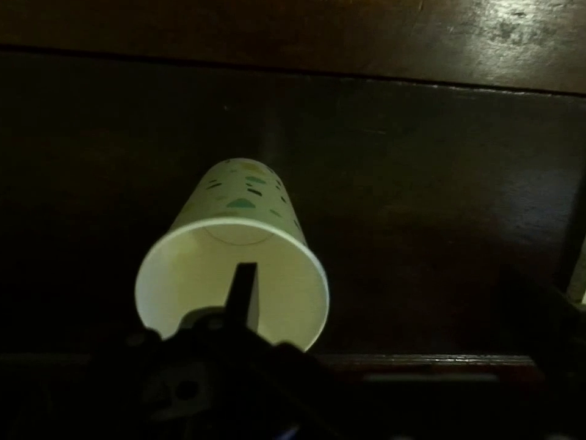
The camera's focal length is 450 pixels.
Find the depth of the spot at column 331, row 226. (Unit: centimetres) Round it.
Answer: approx. 32 cm
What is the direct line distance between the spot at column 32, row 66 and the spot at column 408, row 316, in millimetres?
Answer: approx. 309 mm
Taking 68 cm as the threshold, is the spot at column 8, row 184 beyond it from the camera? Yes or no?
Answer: no
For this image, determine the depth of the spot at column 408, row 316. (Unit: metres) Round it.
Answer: approx. 0.36 m
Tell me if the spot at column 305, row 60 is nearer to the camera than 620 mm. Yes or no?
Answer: yes
